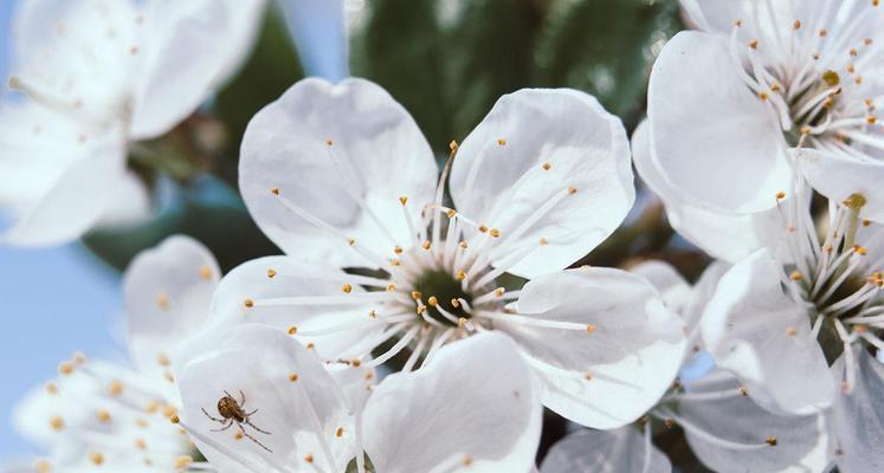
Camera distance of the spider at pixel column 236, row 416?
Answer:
I'd say 0.089 m.
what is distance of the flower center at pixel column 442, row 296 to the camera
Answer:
Its depth is about 0.097 m.
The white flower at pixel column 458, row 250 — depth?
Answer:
Close to 0.095 m.
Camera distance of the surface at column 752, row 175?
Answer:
I'd say 0.093 m.
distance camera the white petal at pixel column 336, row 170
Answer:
About 0.097 m.
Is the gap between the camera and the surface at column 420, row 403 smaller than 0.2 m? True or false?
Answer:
true
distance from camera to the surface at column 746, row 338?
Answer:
I'd say 0.087 m.
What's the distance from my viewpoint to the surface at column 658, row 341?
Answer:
Around 0.088 m.
